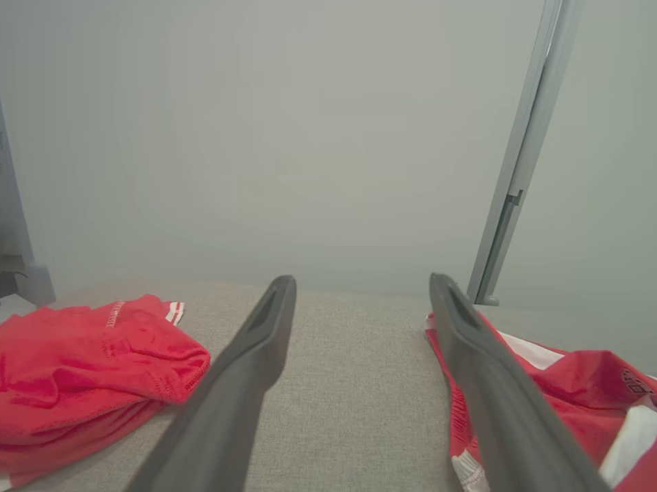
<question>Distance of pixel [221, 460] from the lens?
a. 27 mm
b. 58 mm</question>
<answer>b</answer>
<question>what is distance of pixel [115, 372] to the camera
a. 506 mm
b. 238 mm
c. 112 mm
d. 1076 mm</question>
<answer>b</answer>
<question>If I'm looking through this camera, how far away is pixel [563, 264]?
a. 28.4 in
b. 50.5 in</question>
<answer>a</answer>
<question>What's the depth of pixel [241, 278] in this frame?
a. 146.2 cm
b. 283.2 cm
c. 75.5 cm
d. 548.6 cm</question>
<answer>c</answer>
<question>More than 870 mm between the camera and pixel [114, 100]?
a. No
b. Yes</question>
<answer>a</answer>
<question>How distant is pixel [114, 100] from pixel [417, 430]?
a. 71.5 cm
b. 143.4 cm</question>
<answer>a</answer>
